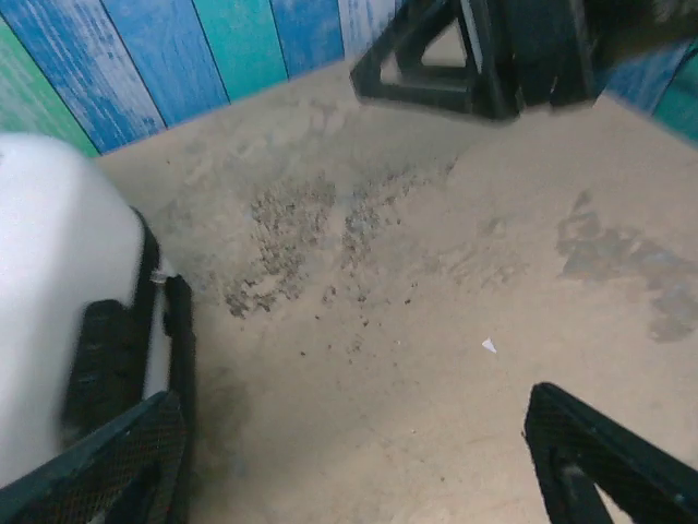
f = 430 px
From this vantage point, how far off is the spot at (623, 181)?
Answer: 17.9 inches
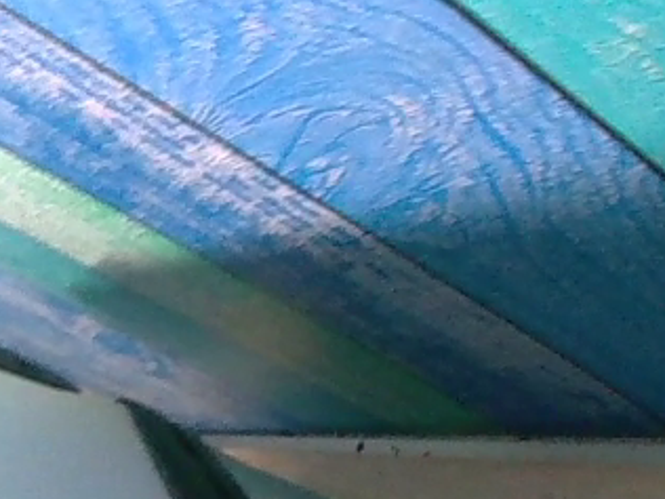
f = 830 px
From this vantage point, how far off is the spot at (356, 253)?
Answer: 9.4 inches
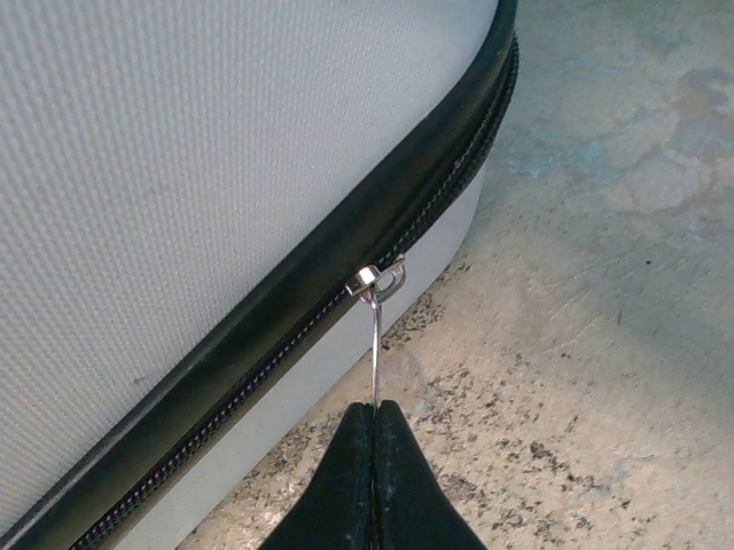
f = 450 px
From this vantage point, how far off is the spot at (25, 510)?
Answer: 2.9 inches
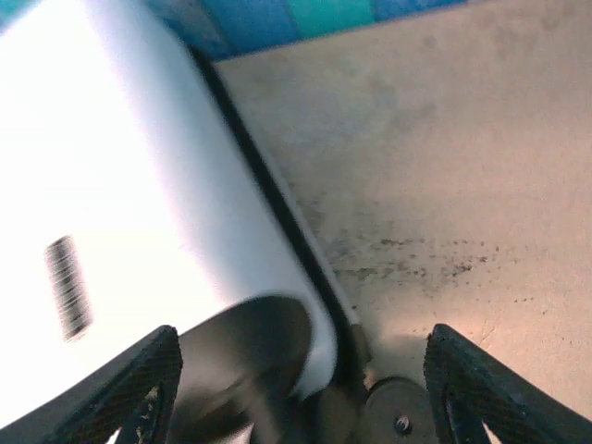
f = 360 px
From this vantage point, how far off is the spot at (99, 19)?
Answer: 9.5 inches
